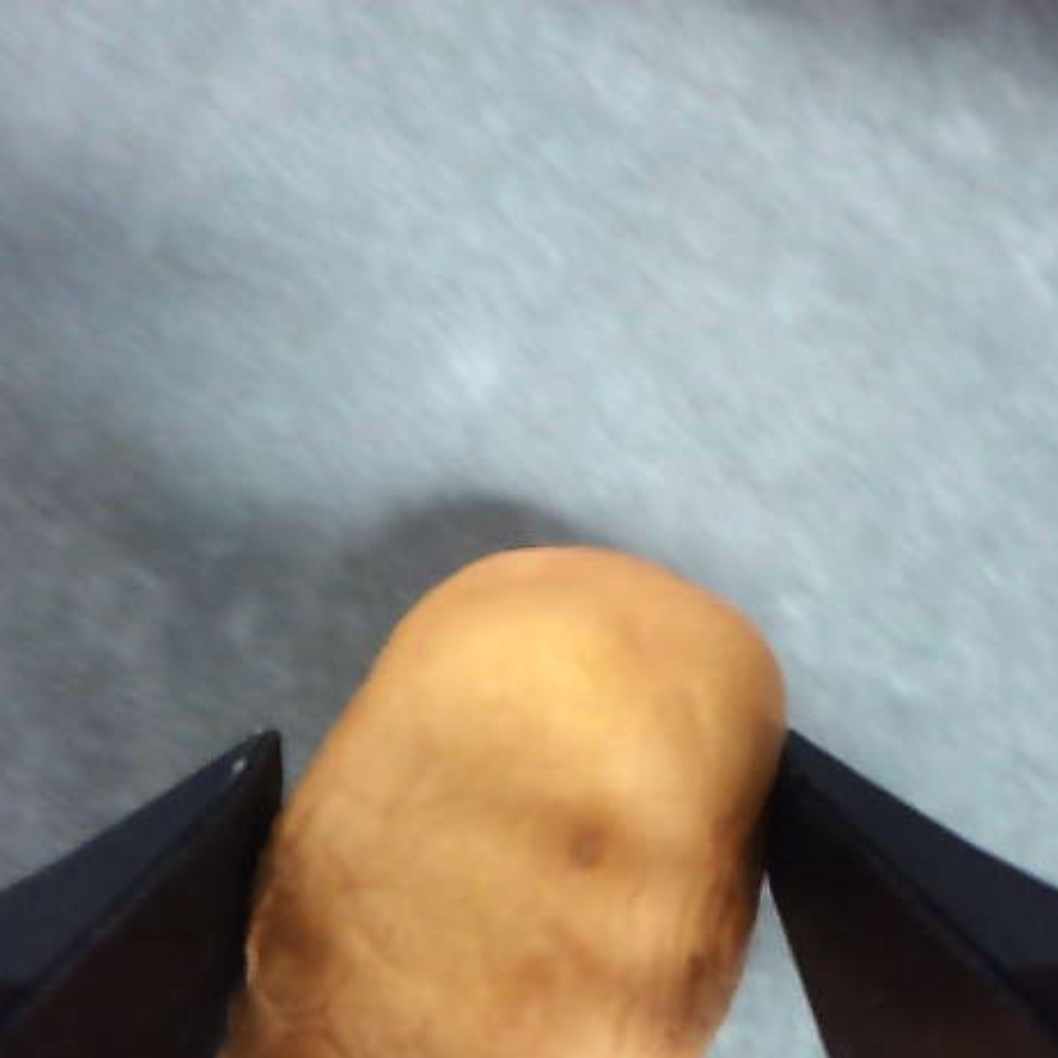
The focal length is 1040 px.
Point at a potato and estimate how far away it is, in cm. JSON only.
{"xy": [507, 887], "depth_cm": 10.1}
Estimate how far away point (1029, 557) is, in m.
0.169
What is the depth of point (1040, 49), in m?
0.177
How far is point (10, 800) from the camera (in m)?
0.172
